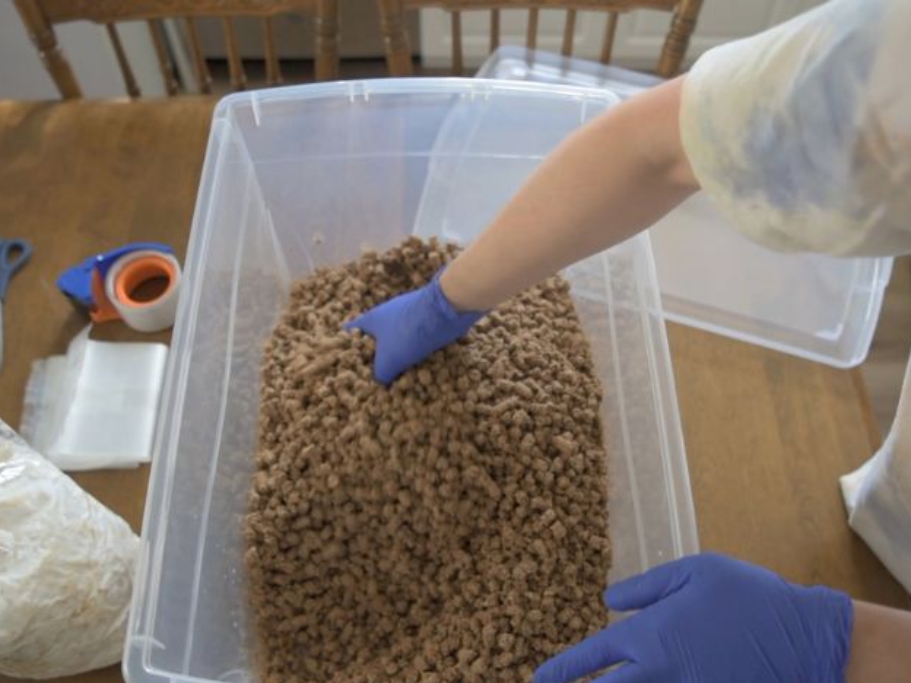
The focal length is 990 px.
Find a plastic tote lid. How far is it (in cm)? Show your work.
Location: (729, 257)
Edges: (497, 51), (860, 362)
Span in the image = sqrt((860 - 497)^2 + (362 - 51)^2) = 478 px
True span ≈ 61.8 cm
Distance from the camera = focal length * true span / span in the image = 990 * 61.8 / 478 = 128.0 cm
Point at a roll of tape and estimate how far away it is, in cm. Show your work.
Location: (133, 288)
Edges: (137, 251), (152, 330)
Span in the image = sqrt((152 - 137)^2 + (330 - 251)^2) = 80 px
True span ≈ 9.4 cm
Distance from the camera = focal length * true span / span in the image = 990 * 9.4 / 80 = 116.3 cm
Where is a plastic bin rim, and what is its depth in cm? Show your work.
Location: (409, 89)
Edges: (219, 101), (613, 92)
Span in the image = sqrt((613 - 219)^2 + (101 - 92)^2) = 394 px
True span ≈ 47.2 cm
Distance from the camera = focal length * true span / span in the image = 990 * 47.2 / 394 = 118.6 cm
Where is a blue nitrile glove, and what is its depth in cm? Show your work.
Location: (412, 329)
Edges: (377, 346), (485, 313)
Span in the image = sqrt((485 - 377)^2 + (346 - 313)^2) = 113 px
True span ≈ 12.6 cm
Distance from the camera = focal length * true span / span in the image = 990 * 12.6 / 113 = 110.4 cm
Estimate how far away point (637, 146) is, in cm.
85.6
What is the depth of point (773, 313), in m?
1.245
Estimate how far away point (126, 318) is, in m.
1.144
